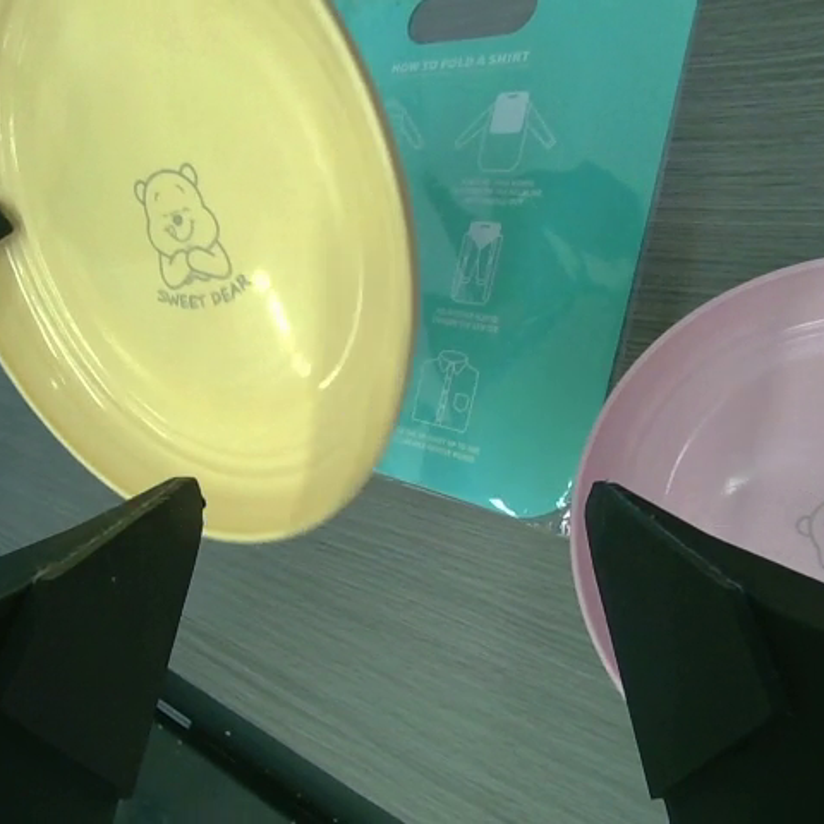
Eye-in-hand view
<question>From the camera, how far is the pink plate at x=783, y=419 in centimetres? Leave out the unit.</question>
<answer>24.7</answer>
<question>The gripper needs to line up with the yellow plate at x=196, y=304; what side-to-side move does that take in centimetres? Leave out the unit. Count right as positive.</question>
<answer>-6.5</answer>
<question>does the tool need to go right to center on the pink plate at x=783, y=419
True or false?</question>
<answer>true</answer>
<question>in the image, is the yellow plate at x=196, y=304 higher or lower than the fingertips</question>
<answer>higher</answer>
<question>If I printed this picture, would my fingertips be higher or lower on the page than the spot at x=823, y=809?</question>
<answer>higher</answer>
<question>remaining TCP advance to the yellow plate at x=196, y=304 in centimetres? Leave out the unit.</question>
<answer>8.6</answer>
